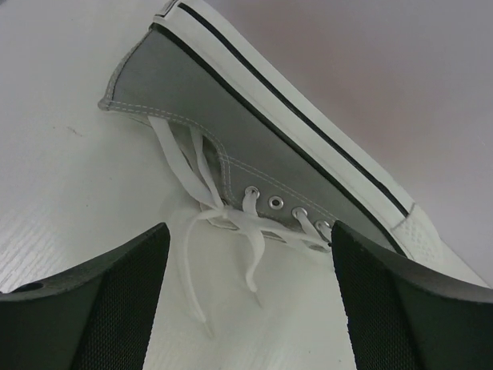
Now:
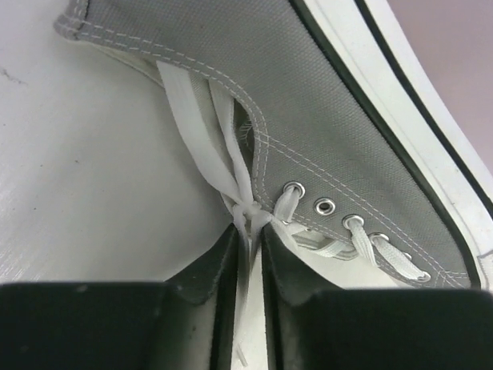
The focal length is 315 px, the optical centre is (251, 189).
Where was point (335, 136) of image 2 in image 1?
[265, 150]
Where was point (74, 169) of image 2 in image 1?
[109, 182]
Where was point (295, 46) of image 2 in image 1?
[224, 99]
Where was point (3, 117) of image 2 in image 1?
[72, 154]
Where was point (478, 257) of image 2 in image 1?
[391, 229]
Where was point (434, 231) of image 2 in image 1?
[352, 212]
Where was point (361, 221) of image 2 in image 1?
[305, 212]
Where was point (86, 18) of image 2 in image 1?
[112, 99]
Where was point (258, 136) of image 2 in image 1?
[221, 157]
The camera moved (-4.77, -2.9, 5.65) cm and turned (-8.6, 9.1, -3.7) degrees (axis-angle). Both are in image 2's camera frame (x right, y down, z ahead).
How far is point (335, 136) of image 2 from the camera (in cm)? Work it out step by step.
In image 1: (265, 150)
Lens distortion: small
With the camera's turn undone = (265, 150) rotated by (8.6, -9.1, 3.7) degrees = (219, 100)
Disparity in x = 219 - 335 = -116 px
Pixels from centre = 219 - 251 = -32 px
Depth = (focal length · move right - pixels from centre · move ahead) / disparity = (315 · (-4.77) - (-32) · 5.65) / (-116) = (-1502.55 - (-180.8)) / (-116) = -1321.75 / (-116) = 11.4 cm
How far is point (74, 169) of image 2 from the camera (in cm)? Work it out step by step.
In image 1: (109, 182)
Lens distortion: small
With the camera's turn undone = (109, 182) rotated by (8.6, -9.1, 3.7) degrees = (43, 119)
Disparity in y = 119 - 169 = -50 px
Pixels from centre = 119 - 189 = -70 px
Depth = (focal length · move down - pixels from centre · move ahead) / disparity = (315 · (-2.9) - (-70) · 5.65) / (-50) = (-913.5 - (-395.5)) / (-50) = -518 / (-50) = 10.4 cm
